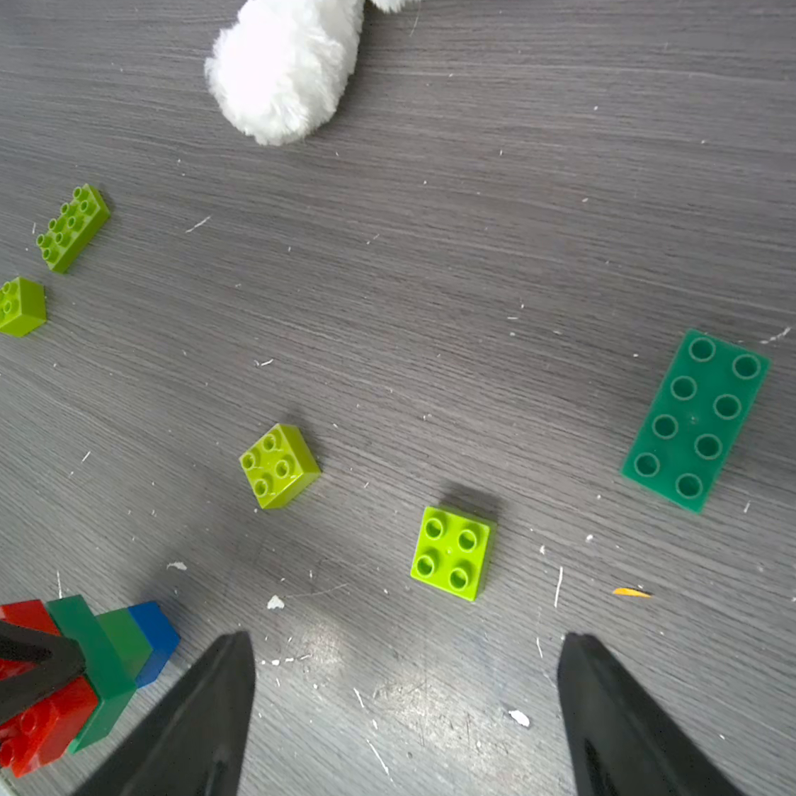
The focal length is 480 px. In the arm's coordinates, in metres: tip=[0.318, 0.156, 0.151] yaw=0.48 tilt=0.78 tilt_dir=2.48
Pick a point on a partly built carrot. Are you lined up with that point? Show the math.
Partly built carrot: at (91, 655)
Going straight down, the gripper lands at: (534, 569)
Offset right in the picture ≈ -0.218 m
Offset up in the picture ≈ -0.046 m
Picture right, in the arm's axes = (cos(yaw), sin(yaw)) = (cos(0.48), sin(0.48)) = (0.887, 0.462)
Picture up, in the arm's axes = (-sin(yaw), cos(yaw)) = (-0.462, 0.887)
Move = offset right × picture right + offset up × picture up = -0.218 × (0.887, 0.462) + (-0.046) × (-0.462, 0.887) = (-0.172, -0.142) m
Target = tip + move = (0.318, 0.156) + (-0.172, -0.142) = (0.146, 0.014) m
Length of the move = √((-0.172)² + (-0.142)²) = 0.223 m
Lined up (within 0.02 m)? 0.223 ≥ 0.02, so no
